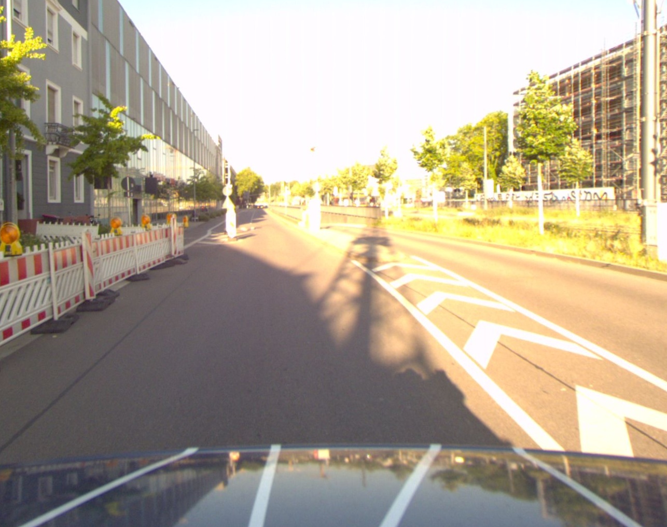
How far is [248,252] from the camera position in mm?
16476

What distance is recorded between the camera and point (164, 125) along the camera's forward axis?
50.0 meters

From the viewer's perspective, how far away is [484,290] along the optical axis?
355 inches

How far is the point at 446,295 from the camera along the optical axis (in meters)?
8.57

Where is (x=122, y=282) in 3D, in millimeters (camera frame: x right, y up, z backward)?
(-4275, -395, -9124)

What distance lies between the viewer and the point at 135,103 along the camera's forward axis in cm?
3744

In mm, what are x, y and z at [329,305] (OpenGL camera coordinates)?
(-135, -658, -7916)

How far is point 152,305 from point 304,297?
2.67 meters

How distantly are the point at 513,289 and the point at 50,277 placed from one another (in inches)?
302

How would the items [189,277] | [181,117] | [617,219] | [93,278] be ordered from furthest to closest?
[181,117], [617,219], [189,277], [93,278]

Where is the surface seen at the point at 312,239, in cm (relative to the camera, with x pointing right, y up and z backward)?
(-111, 114, -2193)

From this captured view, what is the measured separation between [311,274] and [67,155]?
18.6m

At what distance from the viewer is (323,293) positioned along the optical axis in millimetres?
8958

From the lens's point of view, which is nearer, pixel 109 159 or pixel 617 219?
pixel 109 159

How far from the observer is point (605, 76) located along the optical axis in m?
71.9

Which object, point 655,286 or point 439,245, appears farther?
point 439,245

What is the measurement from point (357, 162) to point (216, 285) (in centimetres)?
3861

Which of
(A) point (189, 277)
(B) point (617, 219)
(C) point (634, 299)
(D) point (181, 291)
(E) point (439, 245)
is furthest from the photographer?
(B) point (617, 219)

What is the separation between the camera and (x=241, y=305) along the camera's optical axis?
789 cm

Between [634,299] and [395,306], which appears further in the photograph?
[634,299]

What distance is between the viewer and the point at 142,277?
34.4ft

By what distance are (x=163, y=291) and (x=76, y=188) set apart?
1961 centimetres

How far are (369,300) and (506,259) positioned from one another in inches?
262
